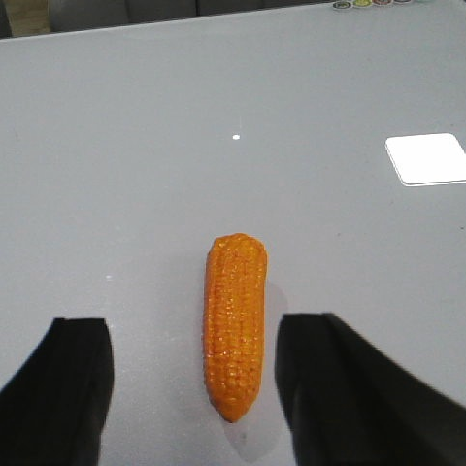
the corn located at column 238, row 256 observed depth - 35 centimetres
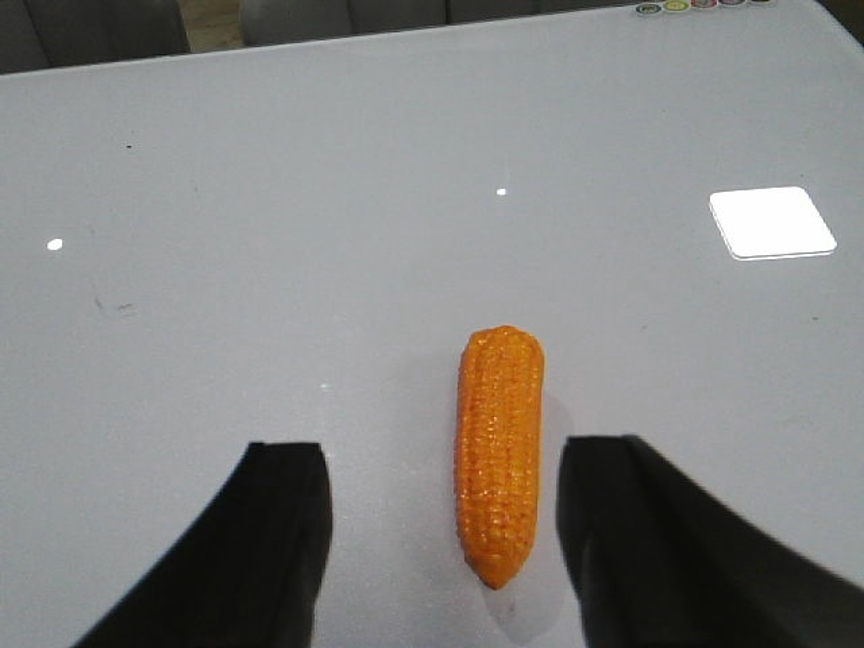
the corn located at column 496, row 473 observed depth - 31 centimetres
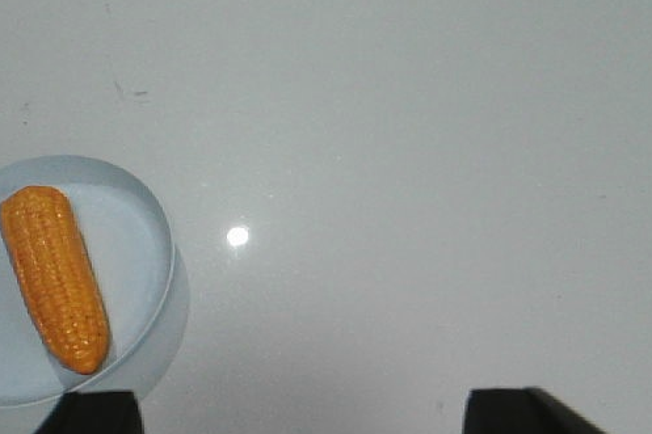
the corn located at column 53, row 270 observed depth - 40 centimetres
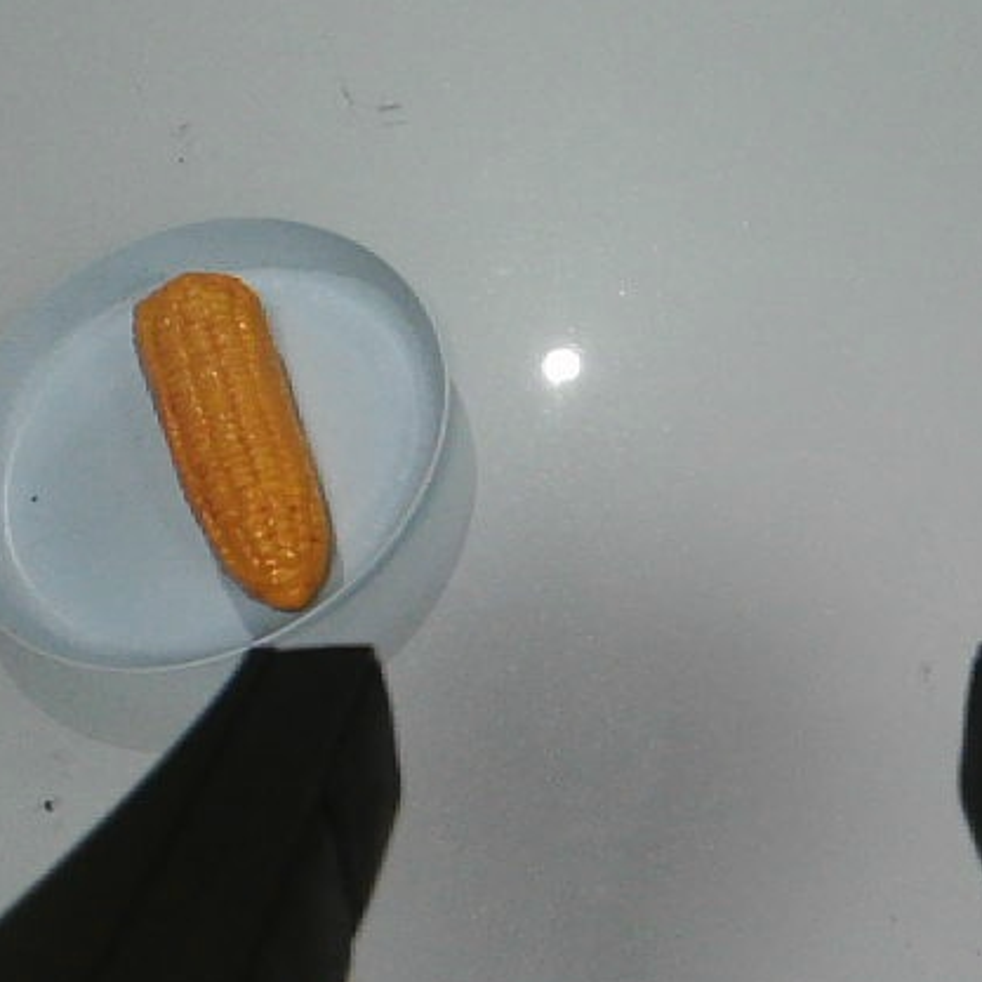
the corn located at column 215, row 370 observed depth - 41 centimetres
